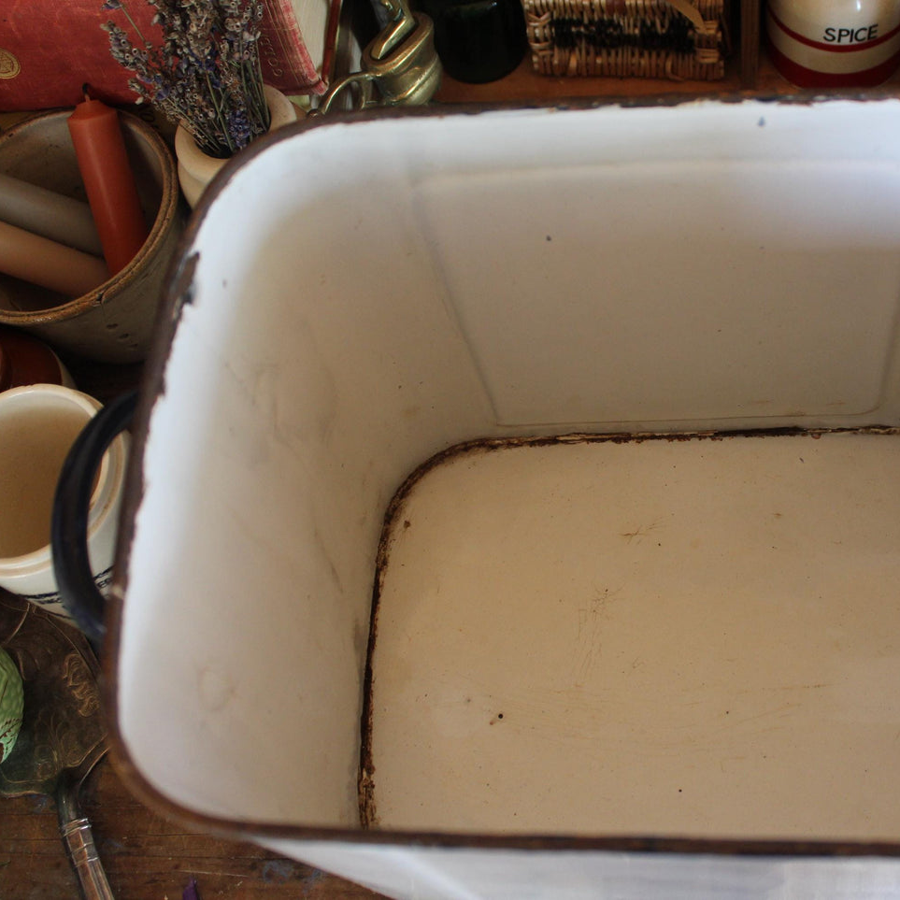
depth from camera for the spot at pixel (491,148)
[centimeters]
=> 37.5 centimetres.
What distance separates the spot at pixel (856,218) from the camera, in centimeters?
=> 39.6 centimetres.
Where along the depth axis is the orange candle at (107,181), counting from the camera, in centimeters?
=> 43.0 centimetres.
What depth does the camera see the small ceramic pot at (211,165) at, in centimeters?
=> 41.1 centimetres.
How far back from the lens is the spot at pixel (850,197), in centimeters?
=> 38.9 centimetres.
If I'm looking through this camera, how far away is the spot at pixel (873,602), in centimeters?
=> 43.2 centimetres.
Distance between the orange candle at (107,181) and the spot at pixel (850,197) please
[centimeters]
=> 24.6 centimetres.
